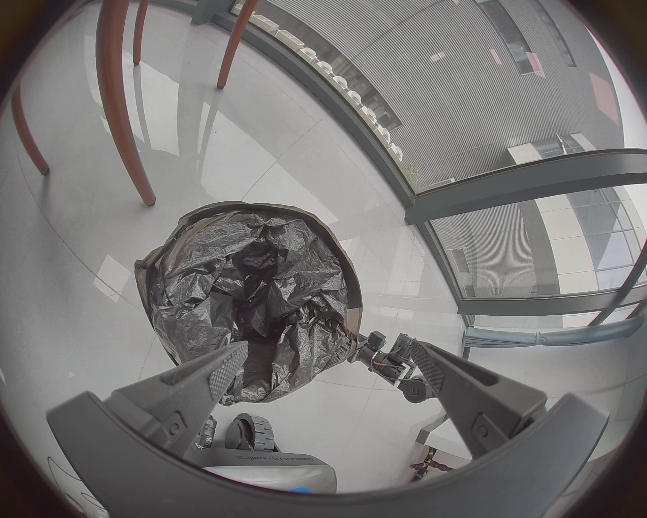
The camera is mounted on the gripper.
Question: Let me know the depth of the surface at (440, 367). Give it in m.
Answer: 0.061 m

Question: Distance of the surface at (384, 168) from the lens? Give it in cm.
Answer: 64.4 cm

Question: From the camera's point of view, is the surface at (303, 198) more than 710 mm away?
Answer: no

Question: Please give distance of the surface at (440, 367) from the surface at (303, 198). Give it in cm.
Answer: 37.8 cm

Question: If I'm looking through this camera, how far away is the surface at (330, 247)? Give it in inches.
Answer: 7.4 in

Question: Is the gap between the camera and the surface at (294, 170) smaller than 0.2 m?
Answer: no

